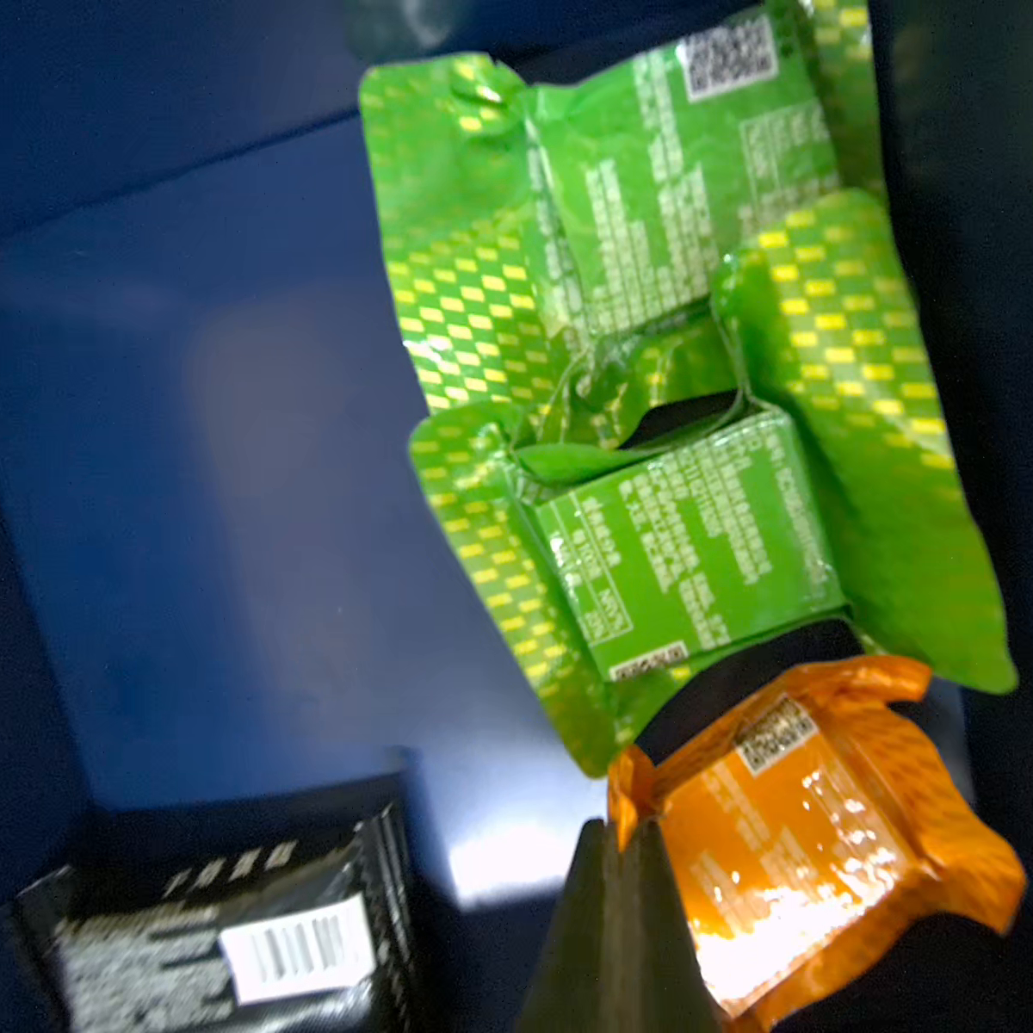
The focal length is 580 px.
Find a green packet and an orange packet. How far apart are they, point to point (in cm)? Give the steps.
Green packet: at (571, 206), depth ≈ 9.4 cm
Orange packet: at (824, 833), depth ≈ 9.5 cm
Offset in the image plane ≈ 10.4 cm
Depth offset = 9.5 - 9.4 = 0.1 cm
Distance = √(offset in the image plane² + depth offset²) = √(10.4² + 0.1²) = 10.4 cm
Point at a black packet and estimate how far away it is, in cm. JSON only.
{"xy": [215, 916], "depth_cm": 11.2}
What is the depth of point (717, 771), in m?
0.097
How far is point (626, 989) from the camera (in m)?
0.063
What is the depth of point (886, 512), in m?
0.088
